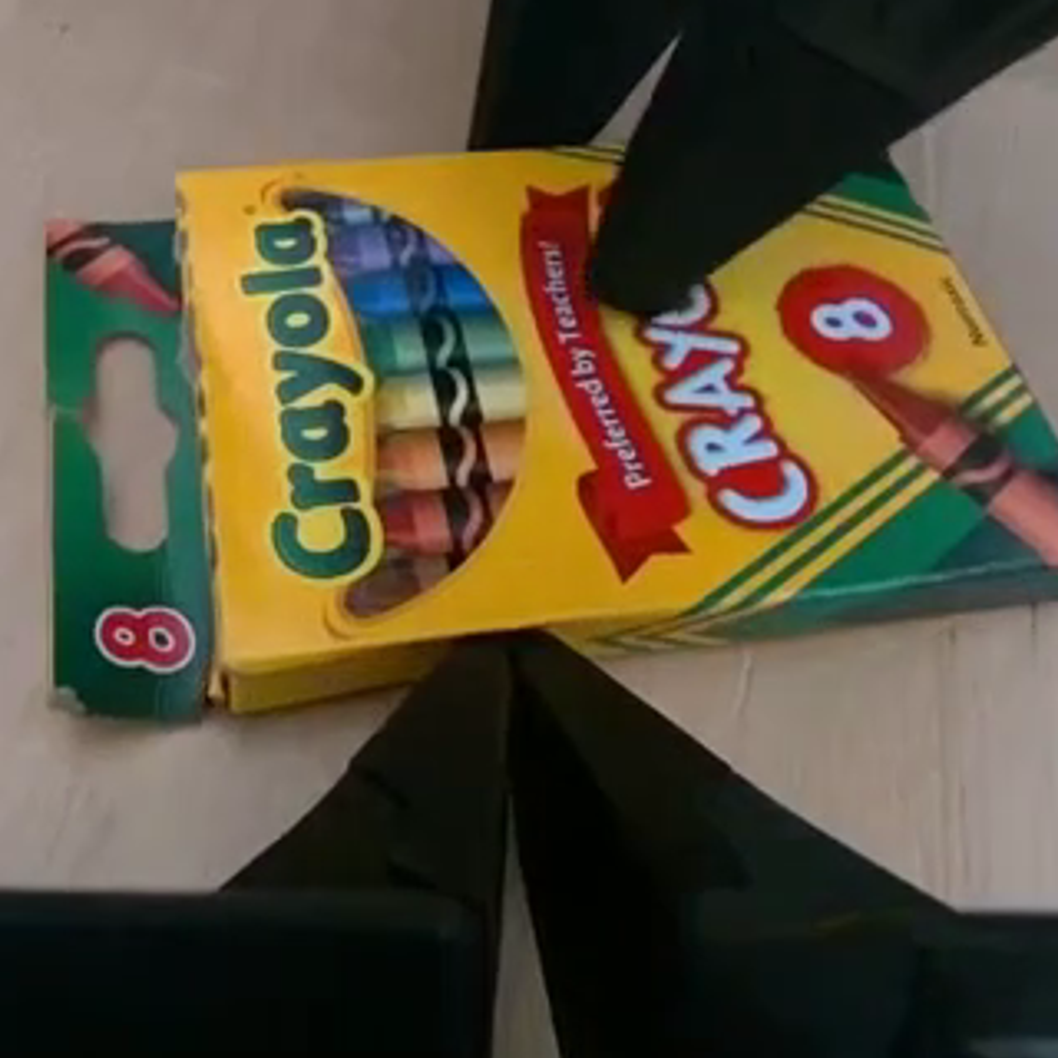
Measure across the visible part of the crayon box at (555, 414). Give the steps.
Real size ≈ 11.3 cm
Opposite edges: (56, 454), (1018, 377)
Apparent size = √((1018 − 56)² + (454 − 377)²) = 965 px
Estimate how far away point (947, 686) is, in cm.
12.2
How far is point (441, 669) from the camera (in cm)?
9.4
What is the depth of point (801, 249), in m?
0.133
